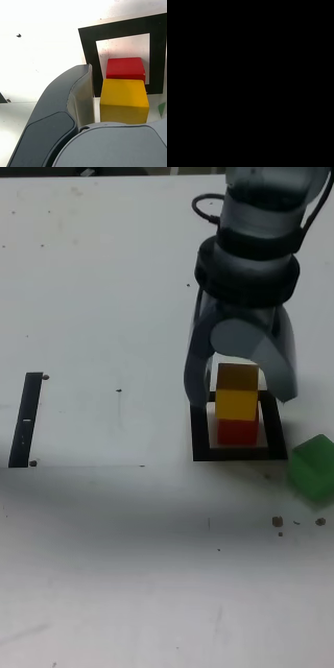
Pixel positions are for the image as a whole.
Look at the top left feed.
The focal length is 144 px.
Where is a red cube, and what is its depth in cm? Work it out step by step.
Position in the image: (126, 68)
Opposite edges: (107, 65), (145, 71)
Span in pixels = sqrt((145 - 107)^2 + (71 - 65)^2) = 38 px
Physical span: about 4.2 cm
Distance from the camera = focal length * physical span / span in pixels = 144 * 4.2 / 38 = 15.9 cm
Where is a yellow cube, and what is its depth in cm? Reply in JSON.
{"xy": [125, 101], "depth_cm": 12.1}
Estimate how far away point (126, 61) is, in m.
0.172
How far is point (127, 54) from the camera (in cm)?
17.7
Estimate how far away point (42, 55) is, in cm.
19.7
